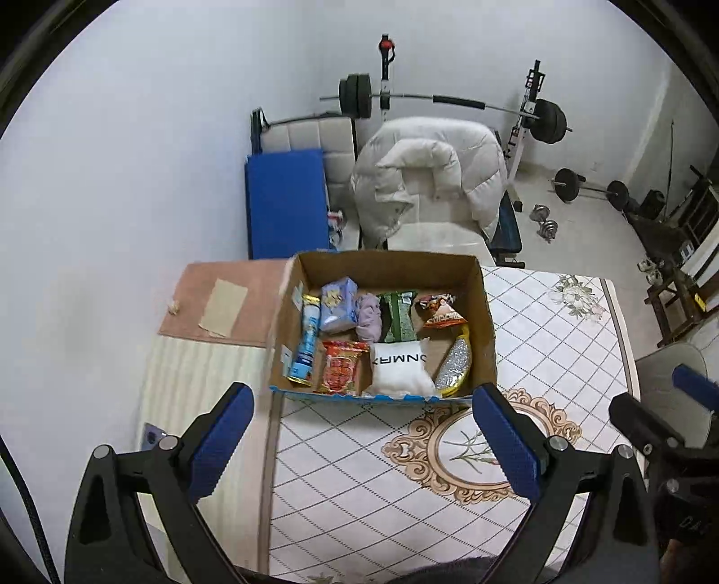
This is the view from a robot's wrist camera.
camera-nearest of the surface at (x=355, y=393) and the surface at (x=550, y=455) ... The surface at (x=550, y=455)
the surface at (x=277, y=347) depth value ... 41.9cm
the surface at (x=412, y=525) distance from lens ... 34.3cm
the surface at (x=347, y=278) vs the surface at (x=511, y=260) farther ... The surface at (x=511, y=260)
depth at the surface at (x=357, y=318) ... 48.8cm
